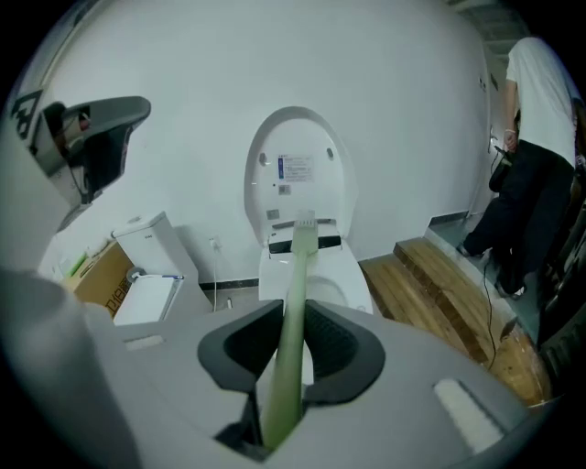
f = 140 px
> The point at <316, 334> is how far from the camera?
3.3 inches
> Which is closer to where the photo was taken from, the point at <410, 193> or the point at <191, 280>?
the point at <191, 280>
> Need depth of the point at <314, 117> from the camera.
17.0 inches
